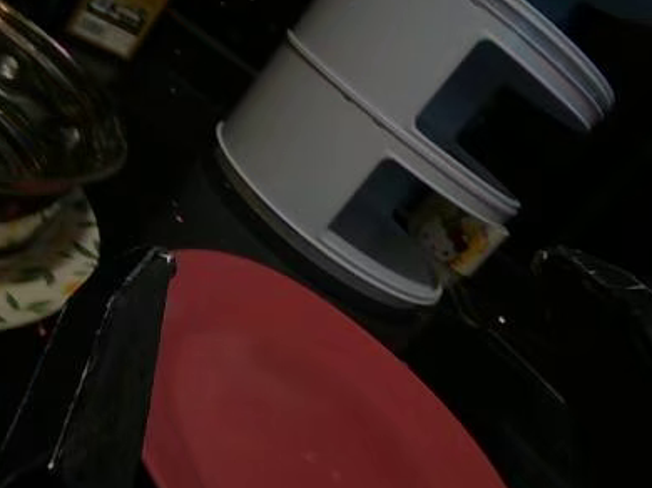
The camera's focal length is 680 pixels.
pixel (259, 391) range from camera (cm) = 31.9
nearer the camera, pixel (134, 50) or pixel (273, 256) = pixel (273, 256)
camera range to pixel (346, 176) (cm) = 48.1
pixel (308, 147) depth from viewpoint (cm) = 48.7
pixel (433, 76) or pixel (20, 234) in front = pixel (20, 234)
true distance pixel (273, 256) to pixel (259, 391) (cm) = 16.0
